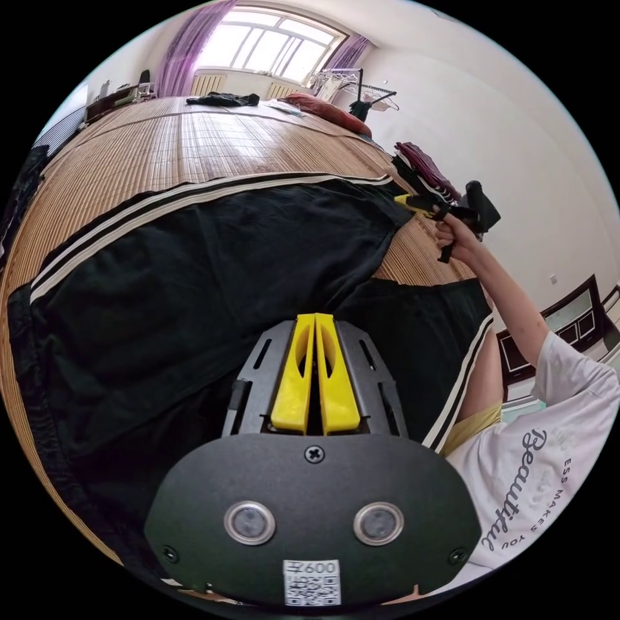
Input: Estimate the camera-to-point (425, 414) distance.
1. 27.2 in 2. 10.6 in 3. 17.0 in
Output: 2
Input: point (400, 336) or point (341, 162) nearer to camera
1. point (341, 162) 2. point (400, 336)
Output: 2
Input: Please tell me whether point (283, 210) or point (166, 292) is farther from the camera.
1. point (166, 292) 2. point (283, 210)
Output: 2
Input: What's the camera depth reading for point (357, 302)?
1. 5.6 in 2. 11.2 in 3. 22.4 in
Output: 2
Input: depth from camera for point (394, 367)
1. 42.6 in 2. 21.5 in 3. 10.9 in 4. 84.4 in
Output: 3
